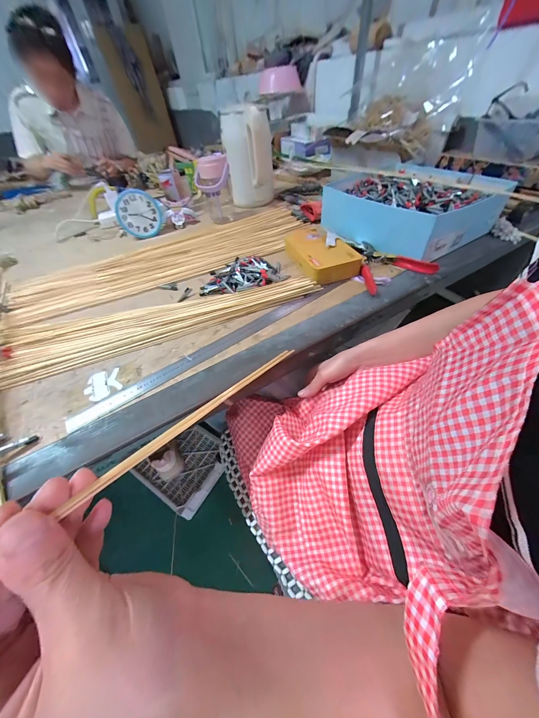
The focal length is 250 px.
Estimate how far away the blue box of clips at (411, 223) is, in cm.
60.5
